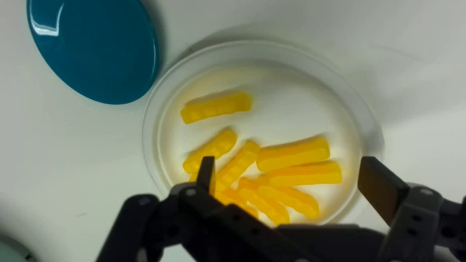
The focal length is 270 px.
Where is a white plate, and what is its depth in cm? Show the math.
Position in the image: (308, 106)
Opposite edges: (148, 102), (380, 154)
Apparent size = sqrt((380 - 148)^2 + (154 - 102)^2) = 238 px
True size: about 17.2 cm
Depth = focal length * true size / apparent size = 270 * 17.2 / 238 = 19.5 cm
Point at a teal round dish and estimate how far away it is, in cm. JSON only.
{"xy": [94, 36], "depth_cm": 18.9}
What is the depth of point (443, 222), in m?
0.112
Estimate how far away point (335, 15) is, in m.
0.154
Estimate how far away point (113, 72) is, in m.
0.199
